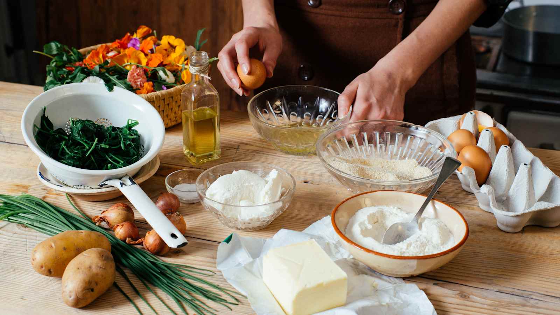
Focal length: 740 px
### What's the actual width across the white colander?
0.174 m.

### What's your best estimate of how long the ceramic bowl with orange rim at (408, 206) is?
0.174 m.

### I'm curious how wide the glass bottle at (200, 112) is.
0.057 m.

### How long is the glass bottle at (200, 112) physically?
0.173 m.

